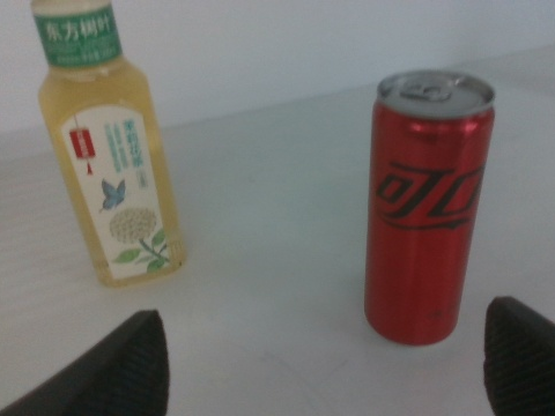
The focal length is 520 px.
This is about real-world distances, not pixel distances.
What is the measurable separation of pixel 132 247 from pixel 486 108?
0.243 meters

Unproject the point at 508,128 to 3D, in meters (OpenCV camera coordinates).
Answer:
(0.242, -0.083, 0.538)

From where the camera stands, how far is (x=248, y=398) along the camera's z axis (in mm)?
284

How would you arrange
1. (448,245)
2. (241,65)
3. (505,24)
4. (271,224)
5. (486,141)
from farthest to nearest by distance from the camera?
(505,24) → (241,65) → (271,224) → (448,245) → (486,141)

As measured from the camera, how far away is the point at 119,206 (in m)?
0.340

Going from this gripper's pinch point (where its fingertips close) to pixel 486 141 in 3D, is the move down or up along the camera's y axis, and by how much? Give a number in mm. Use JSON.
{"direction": "up", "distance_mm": 61}

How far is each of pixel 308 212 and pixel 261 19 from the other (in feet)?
0.790

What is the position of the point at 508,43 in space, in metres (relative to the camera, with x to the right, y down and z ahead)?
(0.310, -0.222, 0.689)

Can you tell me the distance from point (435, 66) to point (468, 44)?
2.12 inches

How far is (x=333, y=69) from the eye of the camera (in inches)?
24.30

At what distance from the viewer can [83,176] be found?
32.1cm

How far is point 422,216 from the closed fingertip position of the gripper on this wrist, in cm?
14.3

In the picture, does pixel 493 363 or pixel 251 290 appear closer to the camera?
pixel 493 363

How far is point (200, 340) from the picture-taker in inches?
12.77

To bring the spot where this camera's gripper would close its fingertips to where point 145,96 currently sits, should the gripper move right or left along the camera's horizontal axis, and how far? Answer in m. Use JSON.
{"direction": "left", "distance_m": 0.089}

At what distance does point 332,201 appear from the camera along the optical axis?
1.467 ft

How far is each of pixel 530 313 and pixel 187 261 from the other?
0.314m

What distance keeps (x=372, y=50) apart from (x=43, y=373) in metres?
0.487

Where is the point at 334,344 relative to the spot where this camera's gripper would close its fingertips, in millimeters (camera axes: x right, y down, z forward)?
(22, 51, 192)

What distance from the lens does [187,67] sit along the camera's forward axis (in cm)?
55.9

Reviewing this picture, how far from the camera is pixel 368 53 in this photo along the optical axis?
0.622 meters

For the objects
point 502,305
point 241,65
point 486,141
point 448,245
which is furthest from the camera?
point 241,65

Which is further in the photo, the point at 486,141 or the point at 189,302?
the point at 189,302

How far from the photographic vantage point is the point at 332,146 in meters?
0.538

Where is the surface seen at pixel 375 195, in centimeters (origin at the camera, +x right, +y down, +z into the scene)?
(5.0, -0.6, 26.3)

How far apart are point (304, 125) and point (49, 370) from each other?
369 mm

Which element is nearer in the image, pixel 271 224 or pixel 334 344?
pixel 334 344
